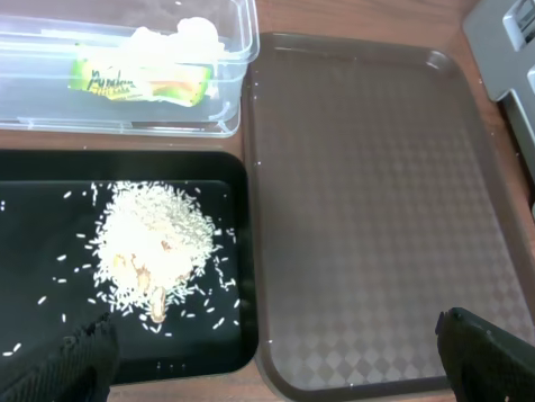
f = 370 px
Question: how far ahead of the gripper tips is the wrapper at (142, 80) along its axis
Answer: The wrapper at (142, 80) is 25.9 centimetres ahead.

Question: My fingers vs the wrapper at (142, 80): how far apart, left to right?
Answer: Should be 11.7 centimetres to the left.

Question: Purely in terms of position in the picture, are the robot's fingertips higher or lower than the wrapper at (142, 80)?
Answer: The robot's fingertips are lower in the picture.

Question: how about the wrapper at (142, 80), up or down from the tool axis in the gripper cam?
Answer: Looks like up.

